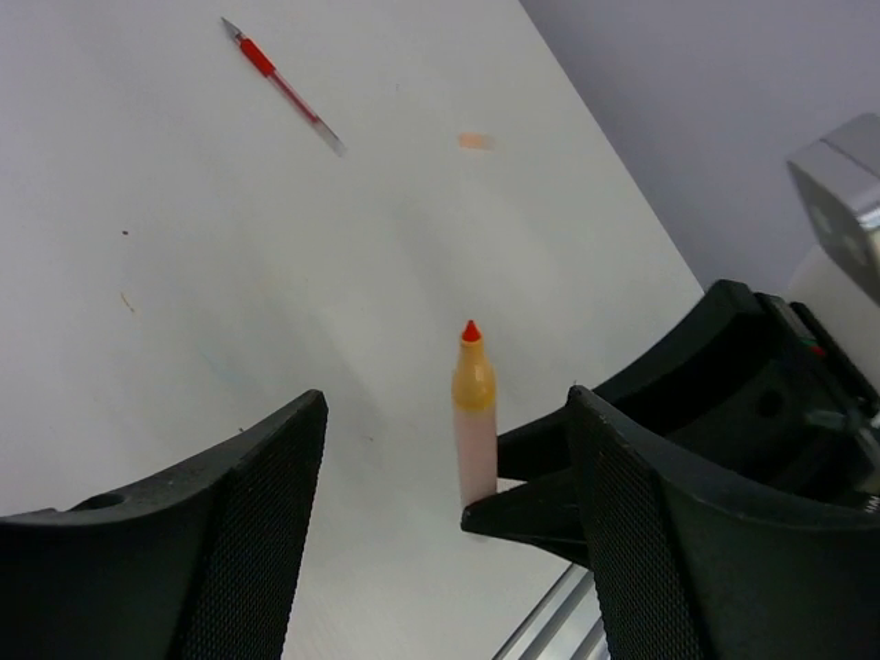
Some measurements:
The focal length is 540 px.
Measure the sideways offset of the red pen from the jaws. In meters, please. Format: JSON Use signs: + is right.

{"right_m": -0.140}

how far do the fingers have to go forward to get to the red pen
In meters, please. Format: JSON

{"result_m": 0.344}

